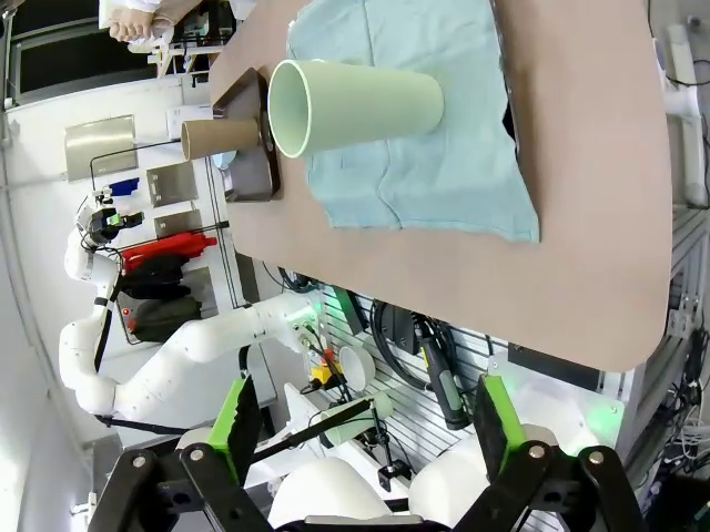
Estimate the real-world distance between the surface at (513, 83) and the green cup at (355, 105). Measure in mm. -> 143
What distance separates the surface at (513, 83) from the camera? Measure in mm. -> 312
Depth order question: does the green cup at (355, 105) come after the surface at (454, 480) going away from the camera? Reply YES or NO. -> NO.
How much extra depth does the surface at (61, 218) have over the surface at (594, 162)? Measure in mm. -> 3125
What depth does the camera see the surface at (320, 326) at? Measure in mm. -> 1130
